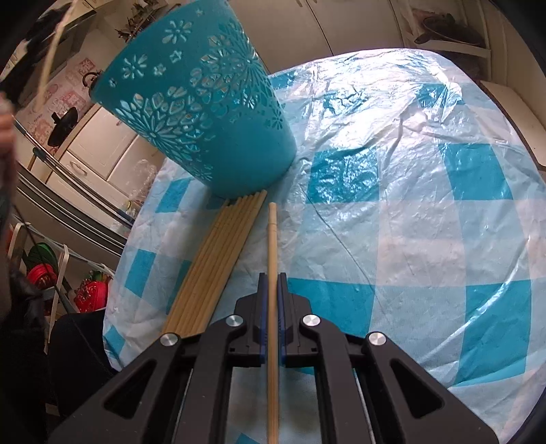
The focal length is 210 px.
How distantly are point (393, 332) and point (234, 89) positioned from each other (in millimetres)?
169

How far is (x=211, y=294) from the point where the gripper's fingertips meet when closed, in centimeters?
5.4

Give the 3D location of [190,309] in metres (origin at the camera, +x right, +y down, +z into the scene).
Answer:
(-0.067, 0.065, 0.151)

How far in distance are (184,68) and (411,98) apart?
212mm

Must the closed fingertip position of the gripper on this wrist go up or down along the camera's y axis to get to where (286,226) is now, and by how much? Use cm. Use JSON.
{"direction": "up", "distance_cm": 3.8}

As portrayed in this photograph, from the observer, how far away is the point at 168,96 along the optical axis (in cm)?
9.4

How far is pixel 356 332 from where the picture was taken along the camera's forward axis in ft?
0.317

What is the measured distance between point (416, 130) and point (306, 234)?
133 mm

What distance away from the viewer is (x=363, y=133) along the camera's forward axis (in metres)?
0.161

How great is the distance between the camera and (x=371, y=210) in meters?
0.127

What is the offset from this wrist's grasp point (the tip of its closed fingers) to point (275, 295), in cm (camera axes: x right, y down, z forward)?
(0.0, 0.0, -1.8)

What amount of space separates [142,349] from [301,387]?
158mm

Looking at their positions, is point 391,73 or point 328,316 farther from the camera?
point 391,73

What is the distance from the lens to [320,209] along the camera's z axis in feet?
0.480

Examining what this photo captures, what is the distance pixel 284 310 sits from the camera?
0.290ft

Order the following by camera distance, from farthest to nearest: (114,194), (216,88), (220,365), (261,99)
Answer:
(114,194)
(261,99)
(216,88)
(220,365)

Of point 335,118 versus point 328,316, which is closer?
point 328,316

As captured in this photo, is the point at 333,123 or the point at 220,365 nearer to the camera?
the point at 220,365

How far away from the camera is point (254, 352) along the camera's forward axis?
0.220ft

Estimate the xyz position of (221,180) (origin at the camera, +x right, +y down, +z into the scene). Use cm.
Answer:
(-4.3, -4.0, 16.9)

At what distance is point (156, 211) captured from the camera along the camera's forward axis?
0.264 metres

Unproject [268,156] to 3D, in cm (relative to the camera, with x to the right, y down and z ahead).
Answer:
(-0.4, -5.8, 16.2)

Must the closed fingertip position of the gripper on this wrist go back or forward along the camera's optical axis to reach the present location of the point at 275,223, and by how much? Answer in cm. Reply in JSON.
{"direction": "forward", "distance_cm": 2.3}

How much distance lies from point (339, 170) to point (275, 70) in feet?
3.676

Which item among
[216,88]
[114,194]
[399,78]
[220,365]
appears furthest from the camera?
[114,194]

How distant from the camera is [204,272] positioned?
0.537 feet

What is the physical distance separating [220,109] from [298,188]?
0.086 m
